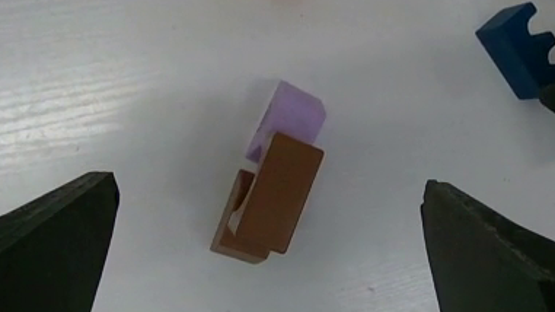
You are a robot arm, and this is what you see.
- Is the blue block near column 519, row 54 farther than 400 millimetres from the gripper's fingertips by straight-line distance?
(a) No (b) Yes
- a
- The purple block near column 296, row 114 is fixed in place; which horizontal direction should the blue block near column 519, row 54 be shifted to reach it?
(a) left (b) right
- a
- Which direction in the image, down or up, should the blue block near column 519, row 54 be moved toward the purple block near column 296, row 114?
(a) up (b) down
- b
